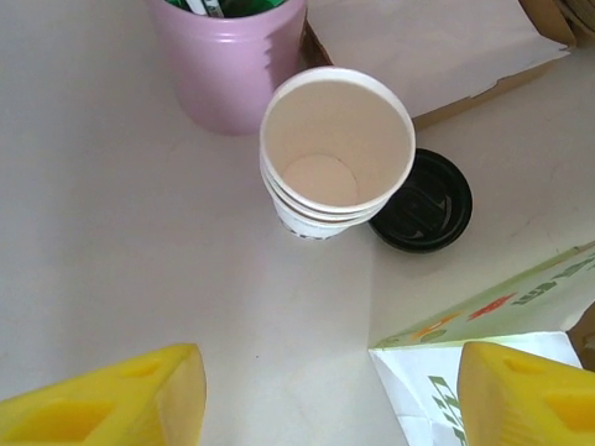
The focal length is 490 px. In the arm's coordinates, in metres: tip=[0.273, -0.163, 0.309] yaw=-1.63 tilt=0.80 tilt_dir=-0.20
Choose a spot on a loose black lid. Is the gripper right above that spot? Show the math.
Loose black lid: at (422, 201)
Going straight down, the gripper lands at: (276, 362)
Error right in the image: about 0.121 m
Error up in the image: about 0.127 m
Image right, in the arm's axes = (cos(yaw), sin(yaw)) = (cos(-1.63), sin(-1.63)) = (-0.059, -0.998)
Image up, in the arm's axes = (-sin(yaw), cos(yaw)) = (0.998, -0.059)
Move = error right * image right + error up * image up = 0.121 * (-0.059, -0.998) + 0.127 * (0.998, -0.059) = (0.120, -0.128) m
Goal = tip + move = (0.273, -0.163) + (0.120, -0.128) = (0.393, -0.291) m
Length of the move = sqrt(0.120^2 + (-0.128)^2) = 0.175 m
Lined up (within 0.02 m)? 0.175 >= 0.02, so no
